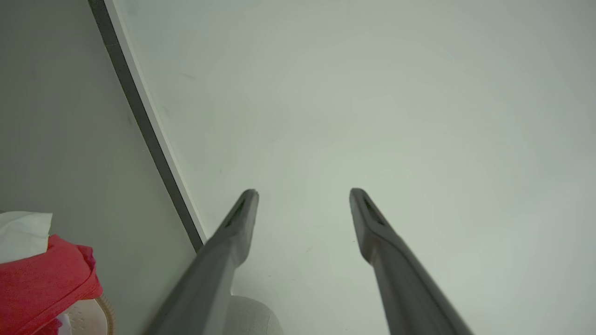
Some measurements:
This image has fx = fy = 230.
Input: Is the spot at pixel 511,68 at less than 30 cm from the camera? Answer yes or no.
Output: No
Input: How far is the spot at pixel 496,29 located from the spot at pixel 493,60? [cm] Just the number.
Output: 7.1
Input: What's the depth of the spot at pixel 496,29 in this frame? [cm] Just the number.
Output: 51.0
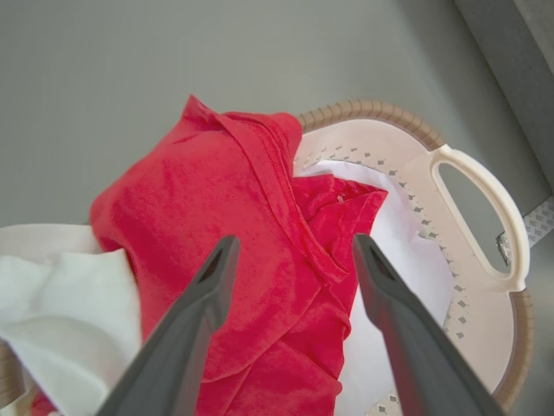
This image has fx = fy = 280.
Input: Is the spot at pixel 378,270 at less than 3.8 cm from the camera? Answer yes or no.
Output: No
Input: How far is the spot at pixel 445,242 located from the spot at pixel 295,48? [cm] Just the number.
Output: 28.5
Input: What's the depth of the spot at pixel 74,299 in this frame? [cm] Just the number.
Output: 14.1
